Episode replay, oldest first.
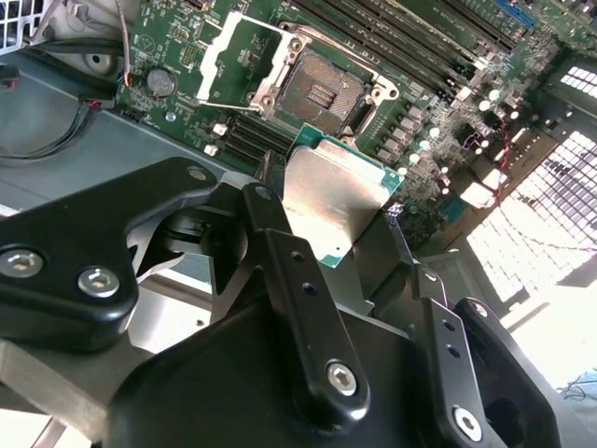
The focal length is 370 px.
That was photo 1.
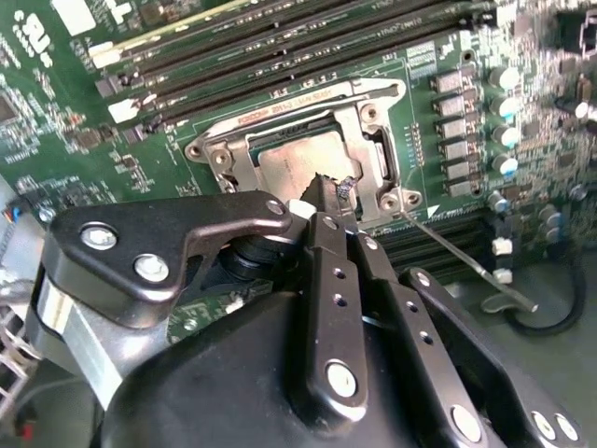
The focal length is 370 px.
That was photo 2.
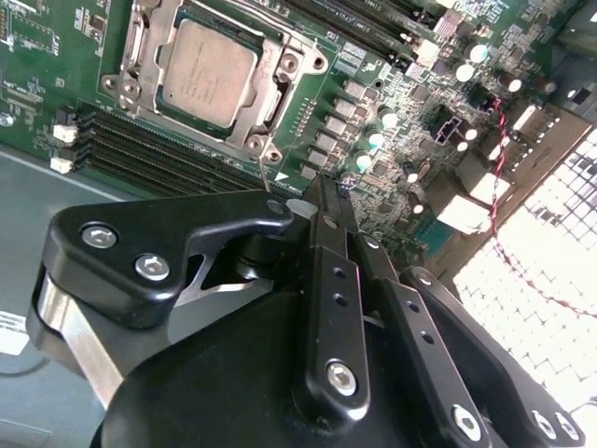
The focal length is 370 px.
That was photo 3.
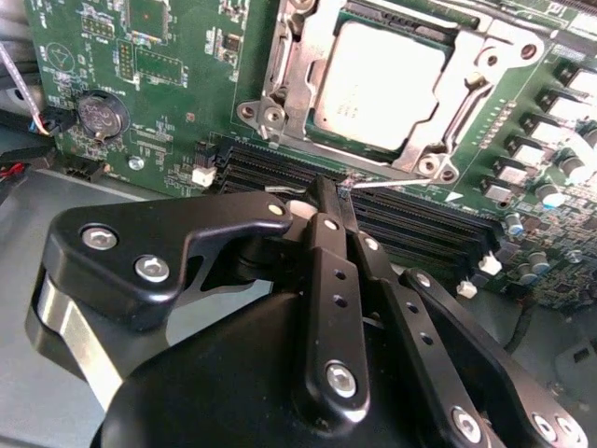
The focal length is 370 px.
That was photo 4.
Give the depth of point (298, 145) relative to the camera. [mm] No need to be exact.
166 millimeters
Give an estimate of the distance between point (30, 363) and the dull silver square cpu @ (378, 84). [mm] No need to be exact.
161 millimeters
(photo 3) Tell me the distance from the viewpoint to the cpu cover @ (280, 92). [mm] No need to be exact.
187 millimeters
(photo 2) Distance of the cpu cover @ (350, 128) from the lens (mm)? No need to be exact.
160 millimeters
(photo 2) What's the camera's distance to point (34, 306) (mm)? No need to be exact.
79 millimeters
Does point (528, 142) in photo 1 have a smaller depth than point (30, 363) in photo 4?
no
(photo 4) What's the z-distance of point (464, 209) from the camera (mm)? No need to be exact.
178 millimeters
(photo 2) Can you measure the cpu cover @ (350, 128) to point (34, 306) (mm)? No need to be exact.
128 millimeters
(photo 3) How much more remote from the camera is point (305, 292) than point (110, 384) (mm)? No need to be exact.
23 millimeters
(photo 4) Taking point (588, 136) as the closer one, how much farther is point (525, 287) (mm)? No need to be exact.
61 millimeters
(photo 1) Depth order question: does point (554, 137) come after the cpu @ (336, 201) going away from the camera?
yes
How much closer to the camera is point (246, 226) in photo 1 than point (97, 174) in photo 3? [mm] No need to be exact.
123 millimeters
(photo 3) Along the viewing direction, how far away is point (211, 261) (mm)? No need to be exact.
98 millimeters
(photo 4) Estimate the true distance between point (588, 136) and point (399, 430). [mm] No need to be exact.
143 millimeters
